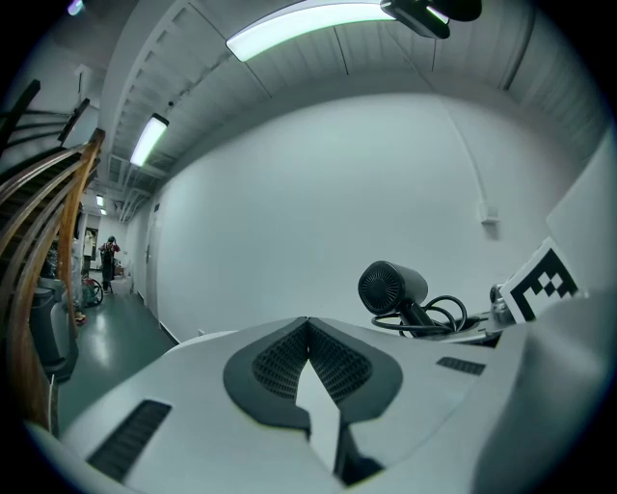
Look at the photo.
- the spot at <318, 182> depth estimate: 28.8 inches
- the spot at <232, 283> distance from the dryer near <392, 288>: 36.8 inches
